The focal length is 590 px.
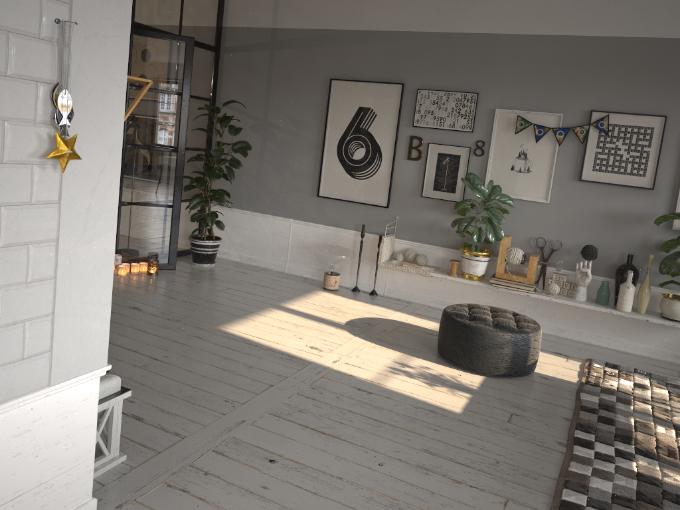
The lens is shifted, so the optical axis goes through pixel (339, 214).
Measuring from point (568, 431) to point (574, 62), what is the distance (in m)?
3.17

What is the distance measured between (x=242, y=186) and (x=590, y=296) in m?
3.79

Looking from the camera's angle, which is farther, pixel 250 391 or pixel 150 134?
pixel 150 134

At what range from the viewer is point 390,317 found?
5.22 meters

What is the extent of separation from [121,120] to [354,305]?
3.76m

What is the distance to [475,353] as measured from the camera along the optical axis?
4.04 metres

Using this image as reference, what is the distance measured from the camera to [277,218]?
6.48 meters

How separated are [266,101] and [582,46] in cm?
323

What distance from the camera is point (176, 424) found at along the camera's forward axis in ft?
9.61

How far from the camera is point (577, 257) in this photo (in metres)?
5.16

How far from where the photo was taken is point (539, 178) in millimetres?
5243

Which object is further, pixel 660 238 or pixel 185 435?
pixel 660 238

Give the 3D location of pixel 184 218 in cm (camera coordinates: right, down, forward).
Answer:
(-175, 4, 662)

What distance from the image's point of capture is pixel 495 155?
540cm

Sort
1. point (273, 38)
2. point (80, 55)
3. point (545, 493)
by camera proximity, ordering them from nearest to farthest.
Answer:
point (80, 55) < point (545, 493) < point (273, 38)

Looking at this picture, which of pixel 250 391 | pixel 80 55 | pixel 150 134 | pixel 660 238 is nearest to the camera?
pixel 80 55

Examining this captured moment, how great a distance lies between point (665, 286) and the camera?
4.88m

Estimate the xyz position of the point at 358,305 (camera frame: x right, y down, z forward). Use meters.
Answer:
(0.18, 0.85, 5.47)

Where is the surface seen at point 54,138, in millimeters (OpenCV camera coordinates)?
(-860, -230, 1767)

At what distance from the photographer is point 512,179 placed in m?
5.35

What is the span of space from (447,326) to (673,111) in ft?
8.53

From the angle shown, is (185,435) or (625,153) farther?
(625,153)

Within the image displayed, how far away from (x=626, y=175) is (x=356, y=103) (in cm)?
259
